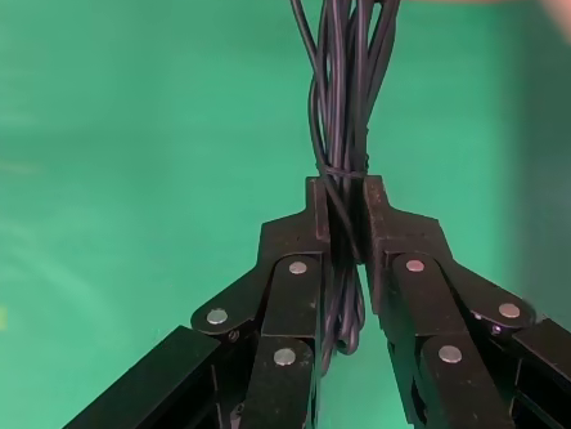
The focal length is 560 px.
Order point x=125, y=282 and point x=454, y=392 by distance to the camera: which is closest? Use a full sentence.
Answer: Looking at point x=125, y=282 and point x=454, y=392, what sits nearer the lens is point x=454, y=392.
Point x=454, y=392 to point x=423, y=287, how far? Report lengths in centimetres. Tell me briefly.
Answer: Straight-line distance, point x=454, y=392 to point x=423, y=287: 2.7 centimeters.
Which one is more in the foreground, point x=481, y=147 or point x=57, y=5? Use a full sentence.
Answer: Looking at point x=481, y=147 and point x=57, y=5, what sits nearer the lens is point x=57, y=5.
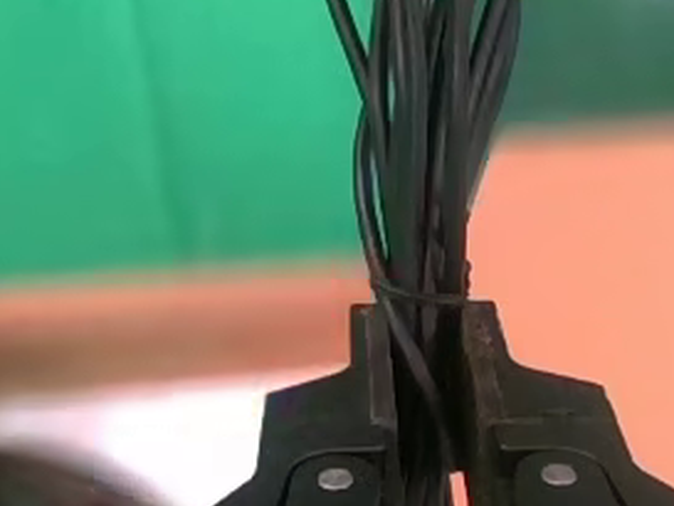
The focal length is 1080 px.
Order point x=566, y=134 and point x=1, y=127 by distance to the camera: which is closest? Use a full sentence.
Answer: Looking at point x=566, y=134 and point x=1, y=127, what sits nearer the lens is point x=1, y=127.
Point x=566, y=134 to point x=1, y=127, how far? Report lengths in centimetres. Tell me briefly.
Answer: Straight-line distance, point x=566, y=134 to point x=1, y=127: 25.1 centimeters.
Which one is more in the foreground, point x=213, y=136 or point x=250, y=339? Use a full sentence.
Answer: Looking at point x=213, y=136 and point x=250, y=339, what sits nearer the lens is point x=250, y=339.
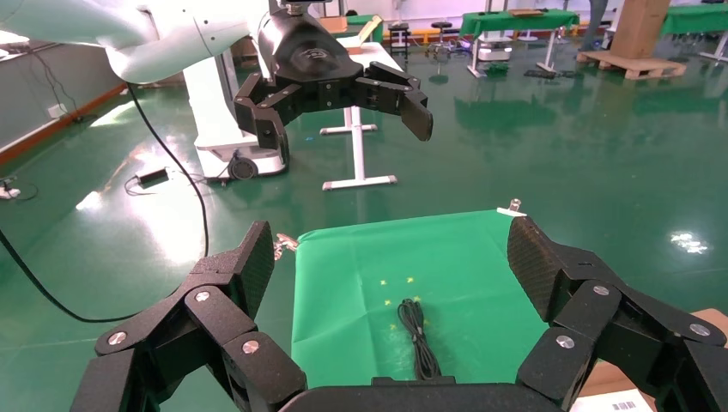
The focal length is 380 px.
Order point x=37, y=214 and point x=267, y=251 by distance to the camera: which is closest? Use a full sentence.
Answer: Looking at point x=37, y=214 and point x=267, y=251, what sits nearer the lens is point x=267, y=251.
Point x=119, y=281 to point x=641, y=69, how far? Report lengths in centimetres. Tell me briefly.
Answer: Straight-line distance, point x=119, y=281 to point x=641, y=69: 469.4 centimeters.
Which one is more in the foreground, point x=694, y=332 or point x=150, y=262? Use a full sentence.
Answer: Looking at point x=694, y=332 and point x=150, y=262, what sits nearer the lens is point x=694, y=332.
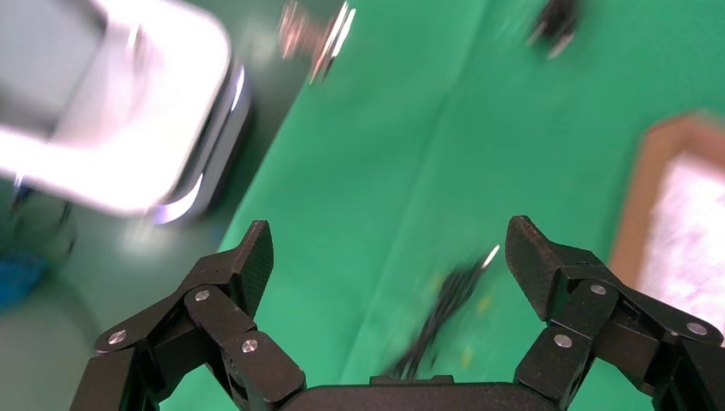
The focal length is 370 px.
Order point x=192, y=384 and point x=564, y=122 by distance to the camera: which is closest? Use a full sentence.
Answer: Looking at point x=192, y=384 and point x=564, y=122, what sits nearer the lens is point x=192, y=384.
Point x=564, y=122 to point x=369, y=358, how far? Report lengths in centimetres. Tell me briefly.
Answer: Straight-line distance, point x=564, y=122 to point x=369, y=358: 34.1 centimeters.
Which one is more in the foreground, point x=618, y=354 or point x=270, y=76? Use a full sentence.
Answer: Looking at point x=618, y=354 and point x=270, y=76, what sits nearer the lens is point x=618, y=354.
